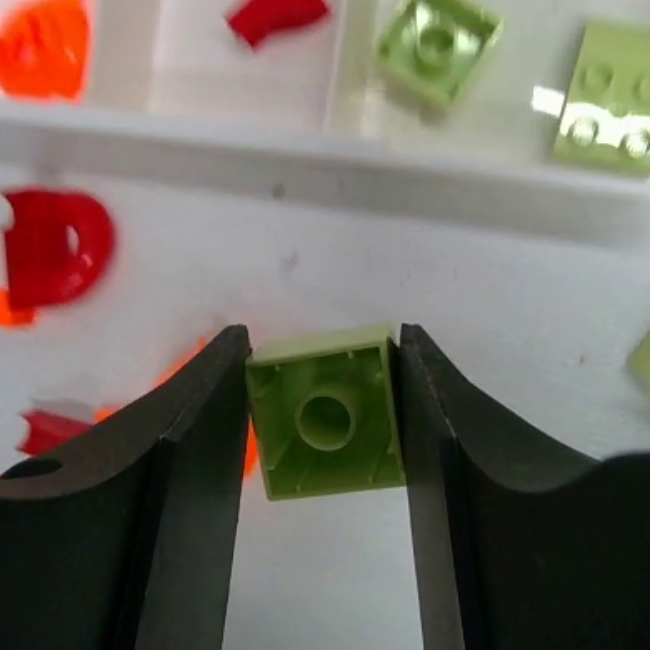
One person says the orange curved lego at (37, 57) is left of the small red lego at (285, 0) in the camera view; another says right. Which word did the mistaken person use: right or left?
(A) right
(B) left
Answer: A
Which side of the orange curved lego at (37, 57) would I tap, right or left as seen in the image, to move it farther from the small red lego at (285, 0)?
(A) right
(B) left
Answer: A
